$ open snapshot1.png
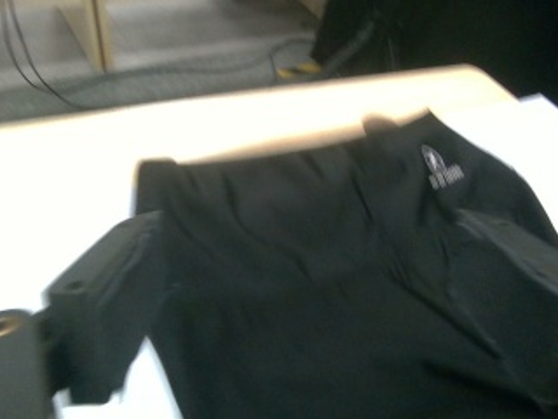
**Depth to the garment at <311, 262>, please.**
~25 cm

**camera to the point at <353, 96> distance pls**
~43 cm

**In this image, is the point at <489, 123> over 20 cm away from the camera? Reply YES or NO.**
YES

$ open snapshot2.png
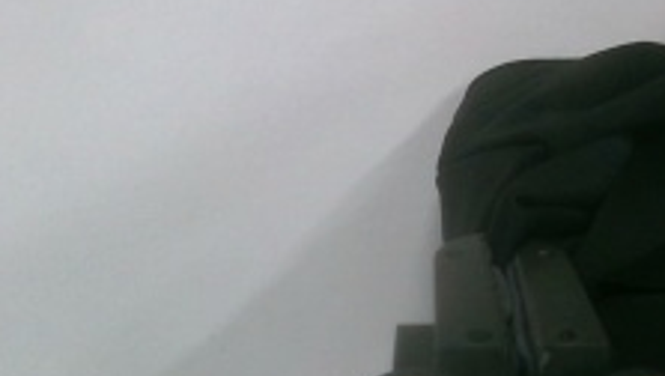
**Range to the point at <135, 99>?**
~23 cm

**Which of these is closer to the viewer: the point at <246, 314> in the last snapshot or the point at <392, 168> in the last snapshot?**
the point at <246, 314> in the last snapshot

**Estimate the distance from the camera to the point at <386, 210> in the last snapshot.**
~20 cm

